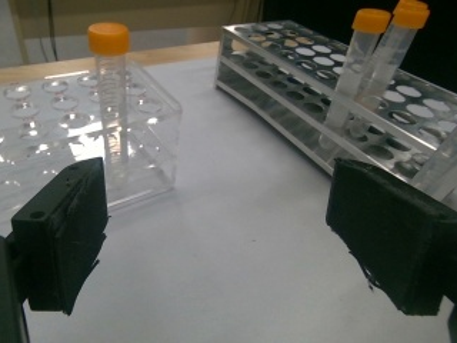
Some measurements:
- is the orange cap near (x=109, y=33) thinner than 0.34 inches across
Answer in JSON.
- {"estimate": false}
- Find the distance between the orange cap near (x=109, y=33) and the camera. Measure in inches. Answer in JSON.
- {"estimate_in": 6.1}
